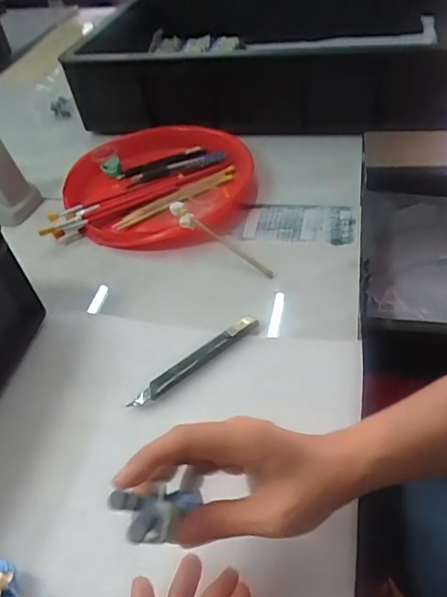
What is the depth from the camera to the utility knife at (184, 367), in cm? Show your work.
Opposite edges: (129, 407), (254, 318)
Physical size parallel to the image plane ~ 13.8 cm
Size in the image = sqrt((254 - 129)**2 + (407 - 318)**2) = 153 px
Focal length ~ 480 px
Distance = focal length * physical size / size in the image = 480 * 13.8 / 153 = 43.3 cm
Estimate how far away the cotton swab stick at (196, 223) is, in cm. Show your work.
Opposite edges: (171, 202), (270, 278)
Physical size parallel to the image plane ~ 14.3 cm
Size in the image = sqrt((270 - 171)**2 + (278 - 202)**2) = 125 px
Distance = focal length * physical size / size in the image = 480 * 14.3 / 125 = 54.9 cm
